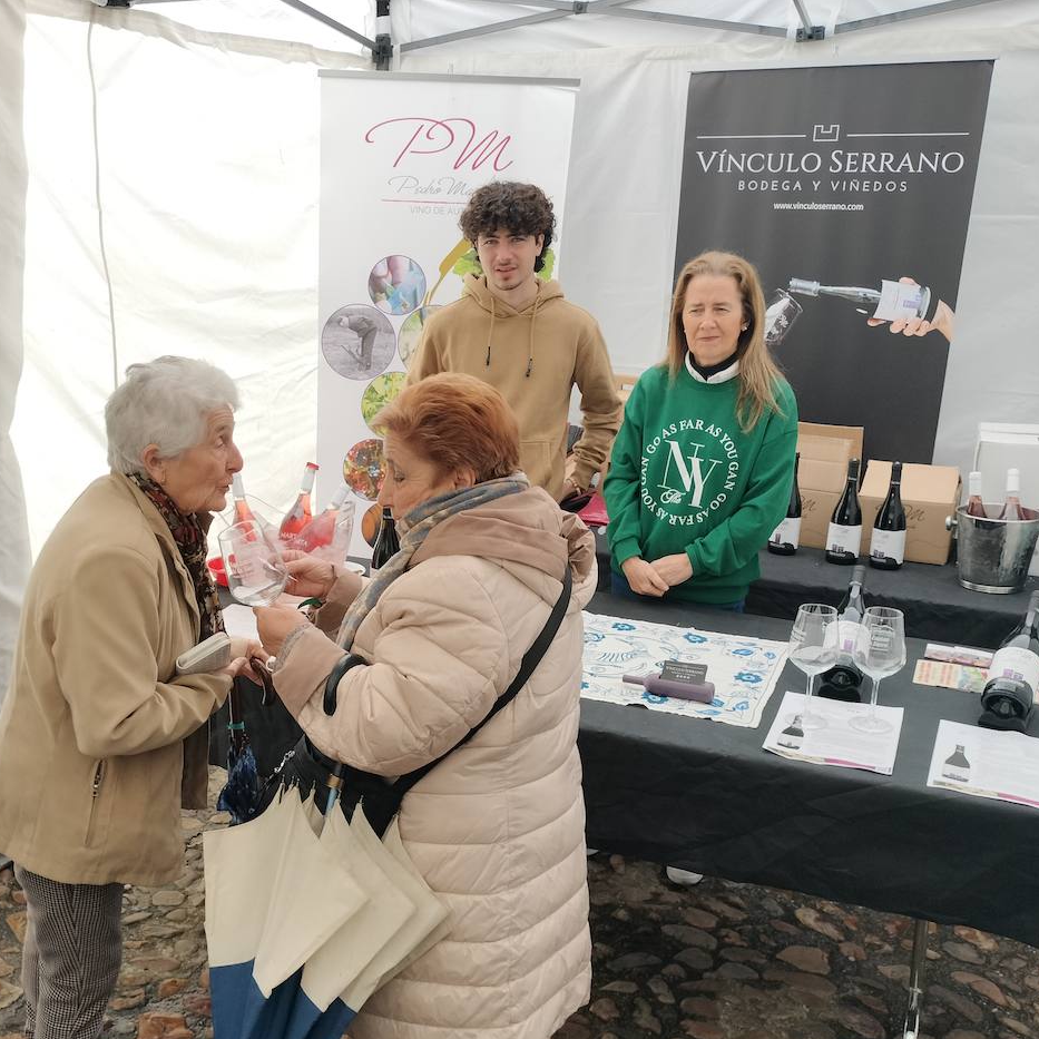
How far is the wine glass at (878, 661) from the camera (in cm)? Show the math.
Opposite edges: (872, 606), (872, 715)
True size ≈ 21.1 cm
Size in pixels = 715 − 606 = 109 px
Focal length ≈ 1100 px
Distance from the camera = focal length × true size / size in pixels = 1100 × 21.1 / 109 = 212.9 cm
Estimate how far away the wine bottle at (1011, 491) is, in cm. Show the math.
Opposite edges: (1012, 468), (1012, 520)
True size ≈ 16.2 cm
Size in pixels = 520 − 468 = 52 px
Distance from the camera = focal length × true size / size in pixels = 1100 × 16.2 / 52 = 342.7 cm
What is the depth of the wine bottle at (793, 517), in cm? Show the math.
Opposite edges: (801, 457), (771, 553)
True size ≈ 36.4 cm
Size in pixels = √((801 − 771)² + (553 − 457)²) = 101 px
Distance from the camera = focal length × true size / size in pixels = 1100 × 36.4 / 101 = 396.4 cm
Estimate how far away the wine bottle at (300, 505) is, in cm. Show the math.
Opposite edges: (318, 465), (284, 542)
True size ≈ 18.3 cm
Size in pixels = √((318 − 284)² + (542 − 465)²) = 84 px
Distance from the camera = focal length × true size / size in pixels = 1100 × 18.3 / 84 = 239.6 cm
